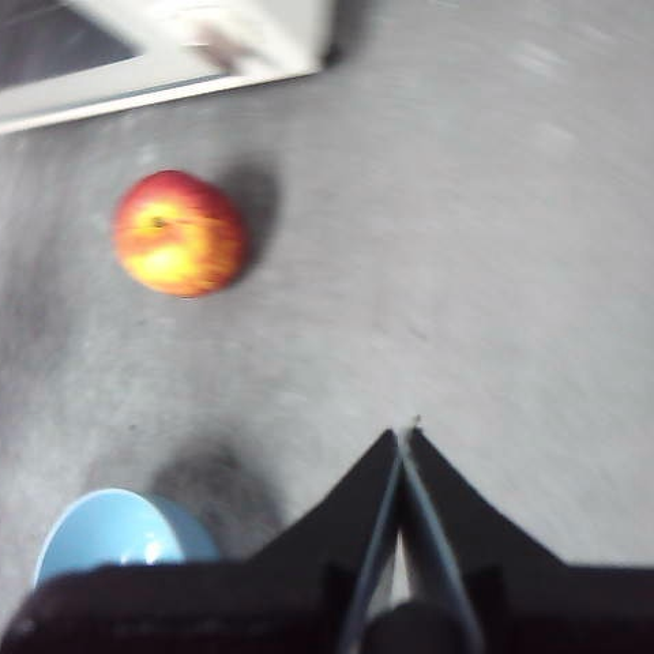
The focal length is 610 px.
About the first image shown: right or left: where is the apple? left
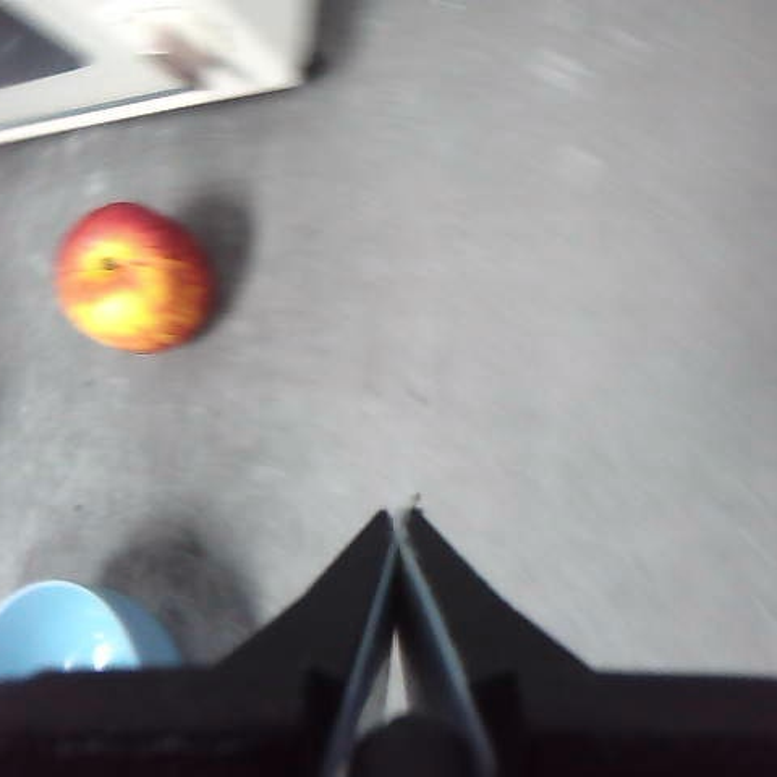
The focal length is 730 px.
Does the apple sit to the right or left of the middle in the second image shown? left
